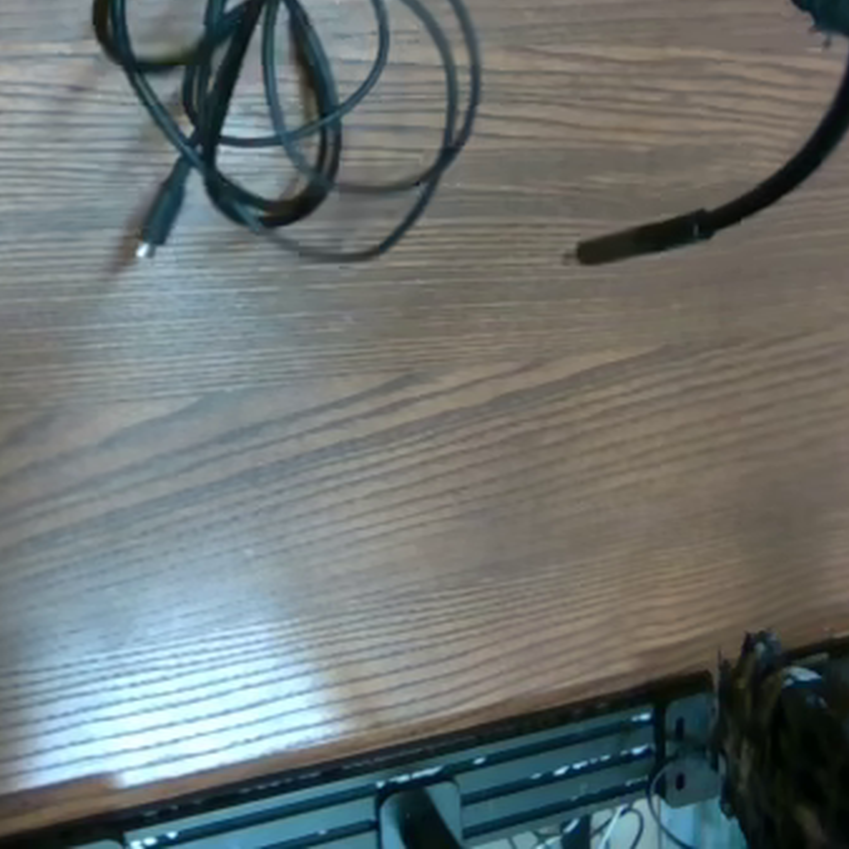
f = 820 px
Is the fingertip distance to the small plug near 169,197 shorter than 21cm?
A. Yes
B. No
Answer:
B
